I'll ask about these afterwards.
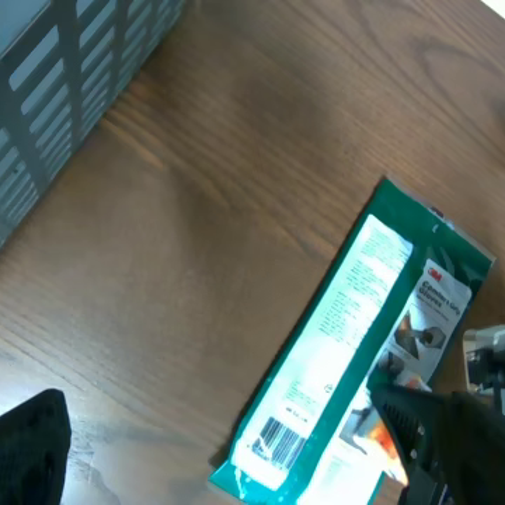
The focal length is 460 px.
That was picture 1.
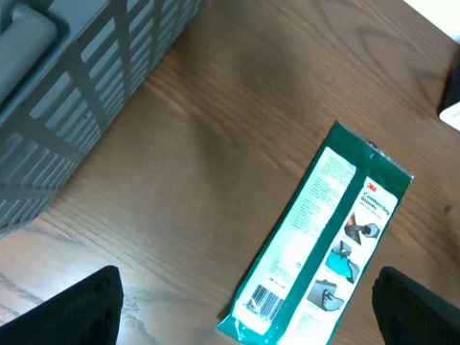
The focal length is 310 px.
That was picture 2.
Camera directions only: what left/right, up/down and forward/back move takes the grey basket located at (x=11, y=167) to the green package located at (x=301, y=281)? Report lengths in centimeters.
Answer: Right: 18.1 centimetres / down: 13.3 centimetres / forward: 22.2 centimetres.
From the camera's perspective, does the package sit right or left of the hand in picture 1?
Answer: Right.
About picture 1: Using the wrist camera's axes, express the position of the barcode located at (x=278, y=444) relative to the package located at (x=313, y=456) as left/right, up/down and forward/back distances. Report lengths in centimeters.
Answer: Left: 2.9 centimetres / up: 1.3 centimetres / back: 0.6 centimetres.
